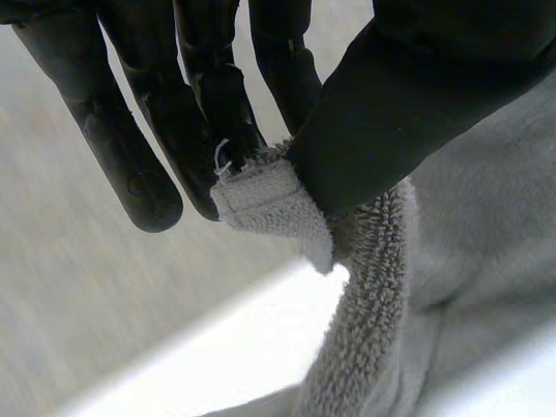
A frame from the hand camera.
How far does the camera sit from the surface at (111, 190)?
618 millimetres
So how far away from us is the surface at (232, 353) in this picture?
516 millimetres
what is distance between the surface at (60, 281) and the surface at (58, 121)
240 millimetres
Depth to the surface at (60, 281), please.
600 millimetres
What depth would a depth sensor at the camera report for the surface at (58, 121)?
590 millimetres
